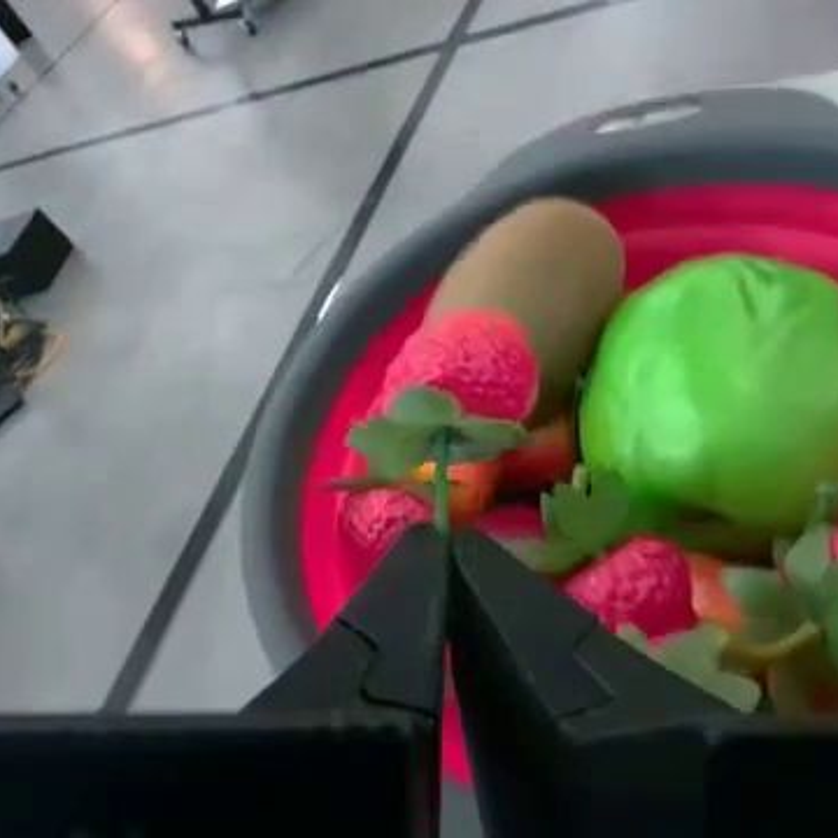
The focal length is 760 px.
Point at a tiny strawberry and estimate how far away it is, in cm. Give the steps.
Pixel: (634, 590)
Opposite edges: (617, 547), (639, 626)
Size in the image = √((639 - 617)² + (626 - 547)²) = 82 px
Real size ≈ 1.9 cm
Depth = focal length × real size / size in the image = 760 × 1.9 / 82 = 17.6 cm
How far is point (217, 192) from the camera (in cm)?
269.7
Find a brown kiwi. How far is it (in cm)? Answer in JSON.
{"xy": [541, 268], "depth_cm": 21.1}
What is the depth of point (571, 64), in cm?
223.9
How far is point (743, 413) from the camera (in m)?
0.169
